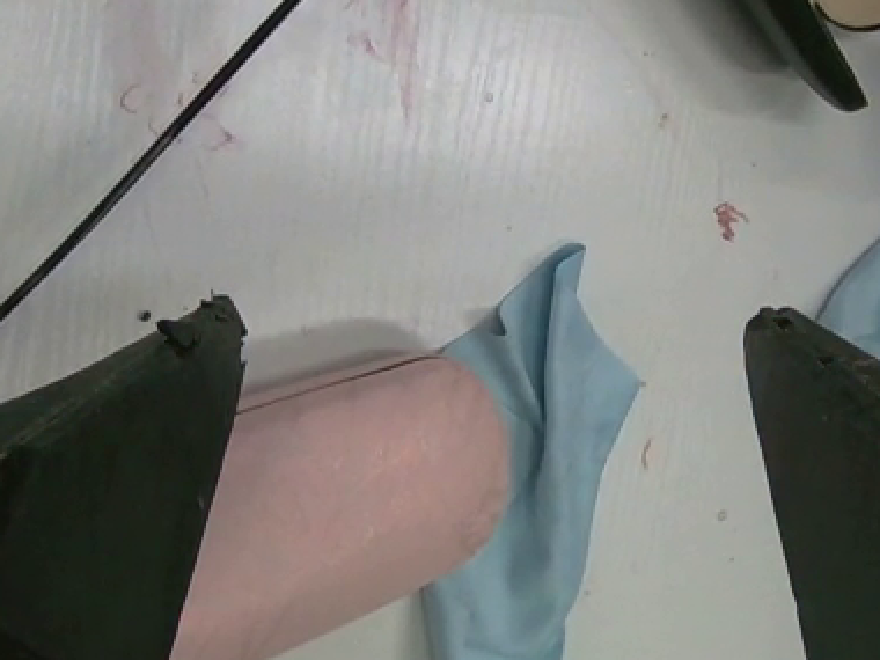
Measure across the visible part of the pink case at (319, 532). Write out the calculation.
Actual size ≈ 6.5 cm
Endpoints: (255, 392), (358, 617)
Size in pixels = √((358 − 255)² + (617 − 392)²) = 247 px
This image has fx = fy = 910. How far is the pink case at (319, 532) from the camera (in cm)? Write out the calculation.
Distance from the camera = focal length × actual size / size in pixels = 910 × 6.5 / 247 = 23.9 cm
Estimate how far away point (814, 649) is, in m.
0.119
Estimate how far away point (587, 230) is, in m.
0.308
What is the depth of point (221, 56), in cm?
23.9
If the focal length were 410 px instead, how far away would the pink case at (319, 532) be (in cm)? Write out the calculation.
Distance from the camera = focal length × actual size / size in pixels = 410 × 6.5 / 247 = 10.8 cm
